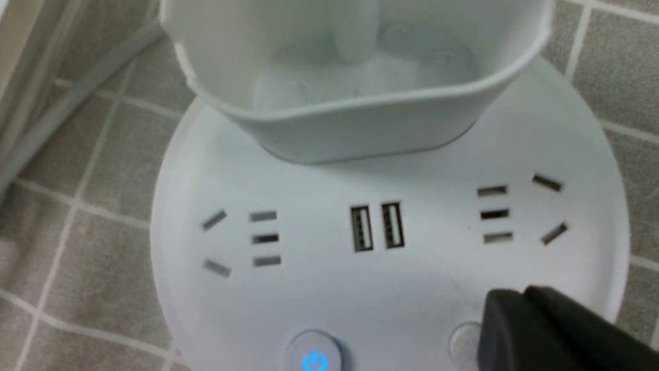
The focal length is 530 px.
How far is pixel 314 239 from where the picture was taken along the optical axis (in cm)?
14.5

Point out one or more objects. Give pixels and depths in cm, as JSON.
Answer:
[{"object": "grey button", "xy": [462, 342], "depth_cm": 13.7}, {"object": "blue button", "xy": [314, 360], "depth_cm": 13.9}]

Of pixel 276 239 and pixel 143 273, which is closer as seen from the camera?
pixel 276 239

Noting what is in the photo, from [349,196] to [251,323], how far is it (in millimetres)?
44

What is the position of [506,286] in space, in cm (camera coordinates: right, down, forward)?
(4.7, 2.7, 13.9)

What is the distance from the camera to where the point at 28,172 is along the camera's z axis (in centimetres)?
18.3

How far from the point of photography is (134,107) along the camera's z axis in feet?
0.596

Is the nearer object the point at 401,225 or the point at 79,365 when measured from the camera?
the point at 401,225

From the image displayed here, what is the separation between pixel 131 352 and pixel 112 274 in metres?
0.026

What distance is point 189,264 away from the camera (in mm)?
148

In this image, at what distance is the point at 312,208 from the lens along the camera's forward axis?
14.5 centimetres

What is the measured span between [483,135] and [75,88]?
13.6 centimetres

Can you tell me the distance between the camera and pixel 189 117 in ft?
0.514

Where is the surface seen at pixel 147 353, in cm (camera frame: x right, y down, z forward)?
(-6.0, 5.6, 17.4)

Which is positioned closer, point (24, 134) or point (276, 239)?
point (276, 239)

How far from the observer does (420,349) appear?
0.139 m

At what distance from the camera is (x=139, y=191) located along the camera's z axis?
7.02 inches
